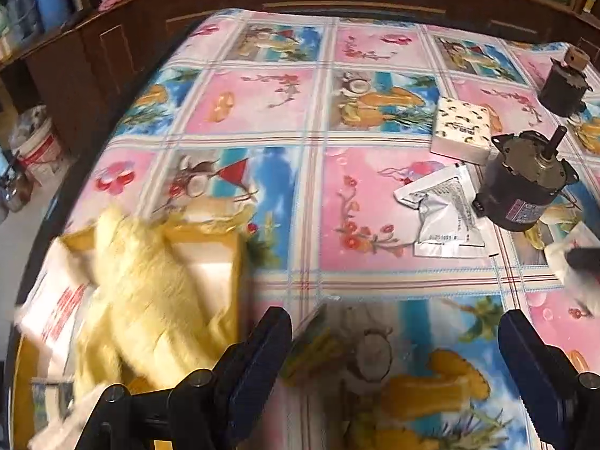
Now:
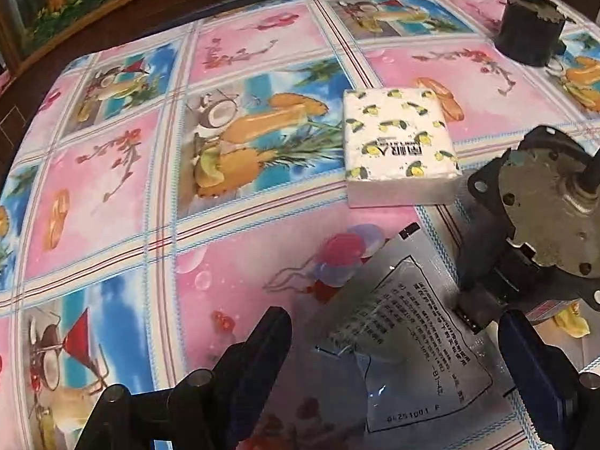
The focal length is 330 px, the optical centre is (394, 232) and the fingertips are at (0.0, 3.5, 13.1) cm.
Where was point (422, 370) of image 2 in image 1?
[451, 225]
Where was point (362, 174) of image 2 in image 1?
[443, 134]
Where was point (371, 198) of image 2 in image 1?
[443, 149]
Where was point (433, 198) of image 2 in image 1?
[474, 159]
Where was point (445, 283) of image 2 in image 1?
[471, 194]
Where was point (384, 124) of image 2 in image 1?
[458, 117]
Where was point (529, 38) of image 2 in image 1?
[560, 95]
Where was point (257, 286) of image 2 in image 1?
[374, 171]
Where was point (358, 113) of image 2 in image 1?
[445, 108]
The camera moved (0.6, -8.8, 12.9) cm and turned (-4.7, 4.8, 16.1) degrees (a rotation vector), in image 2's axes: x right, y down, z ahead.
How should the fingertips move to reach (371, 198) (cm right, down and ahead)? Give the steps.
Same point in image 1: (443, 149)
Lens distortion: small
Corrected for the turn = (443, 149) rotated by (4.7, -4.8, -16.1) degrees = (387, 114)
Parallax in y = 114 − 198 = -84 px
Pixels from centre = 114 − 232 = -118 px
Depth = (focal length × move down − pixels from centre × move ahead) ÷ parallax = (330 × (-8.8) − (-118) × 12.9) ÷ (-84) = (-2904 − (-1522.2)) ÷ (-84) = -1381.8 ÷ (-84) = 16.4 cm
Right of the camera = (x − centre x) × depth ÷ focal length = (371 − 394) × 16.4 ÷ 330 = -1.1 cm
Down from the camera = (y − centre y) × depth ÷ focal length = (198 − 232) × 16.4 ÷ 330 = -1.7 cm
Offset = (right, down, depth) − fingertips = (-1.1, -1.7, 16.4) − (0.0, 3.5, 13.1) = (-1.1, -5.2, 3.3) cm
Between the fingers? no
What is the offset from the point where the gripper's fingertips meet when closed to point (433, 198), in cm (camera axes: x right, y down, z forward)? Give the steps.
Same point in image 1: (474, 159)
Lens distortion: too large to triangulate
Depth ≈ 15.8 cm
Right of the camera = (x − centre x) × depth ÷ focal length = (433 − 394) × 15.8 ÷ 330 = 1.9 cm
Down from the camera = (y − centre y) × depth ÷ focal length = (198 − 232) × 15.8 ÷ 330 = -1.6 cm
Offset = (right, down, depth) − fingertips = (1.9, -1.6, 15.8) − (0.0, 3.5, 13.1) = (1.9, -5.1, 2.7) cm
Between the fingers? no
